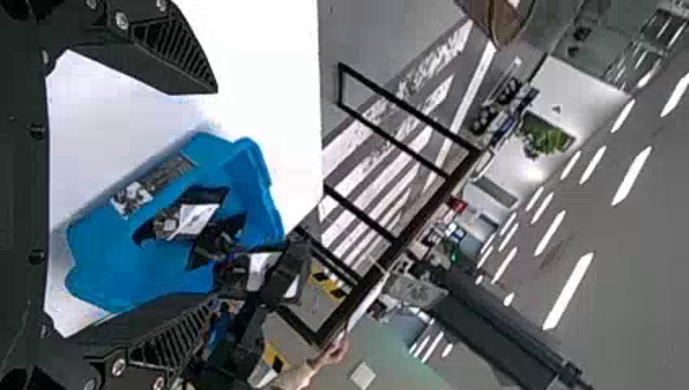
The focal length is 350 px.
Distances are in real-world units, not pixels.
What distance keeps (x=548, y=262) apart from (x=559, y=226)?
3.344ft

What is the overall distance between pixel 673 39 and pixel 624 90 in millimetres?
1306

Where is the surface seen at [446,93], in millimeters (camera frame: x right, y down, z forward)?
(1238, -1230, 4296)

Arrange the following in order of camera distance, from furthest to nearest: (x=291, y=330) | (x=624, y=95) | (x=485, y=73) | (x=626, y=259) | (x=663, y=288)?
(x=624, y=95) > (x=485, y=73) > (x=626, y=259) > (x=663, y=288) > (x=291, y=330)

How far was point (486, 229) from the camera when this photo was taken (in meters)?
9.624

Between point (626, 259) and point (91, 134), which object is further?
point (626, 259)

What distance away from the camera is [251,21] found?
0.398 m

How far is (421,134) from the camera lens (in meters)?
4.532

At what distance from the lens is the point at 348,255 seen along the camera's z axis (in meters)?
5.367

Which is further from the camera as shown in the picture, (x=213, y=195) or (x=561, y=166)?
(x=561, y=166)

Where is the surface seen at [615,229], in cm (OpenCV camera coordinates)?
(356.8, 48.0, 459.9)

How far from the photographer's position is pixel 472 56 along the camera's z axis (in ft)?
14.061

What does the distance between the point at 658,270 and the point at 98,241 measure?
4.447 meters

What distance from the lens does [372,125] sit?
7.180 feet

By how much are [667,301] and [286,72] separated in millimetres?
3897

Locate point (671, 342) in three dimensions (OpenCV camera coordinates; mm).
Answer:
(2474, 1125, 2644)

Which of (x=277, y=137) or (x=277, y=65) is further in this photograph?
(x=277, y=137)

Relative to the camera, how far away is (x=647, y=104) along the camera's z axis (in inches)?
284.66

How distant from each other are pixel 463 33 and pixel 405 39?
1288 millimetres

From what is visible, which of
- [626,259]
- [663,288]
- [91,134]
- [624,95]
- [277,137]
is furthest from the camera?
[624,95]

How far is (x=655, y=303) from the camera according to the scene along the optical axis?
9.995ft

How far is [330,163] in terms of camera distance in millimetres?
2819

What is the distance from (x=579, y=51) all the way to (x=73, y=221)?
37.900ft
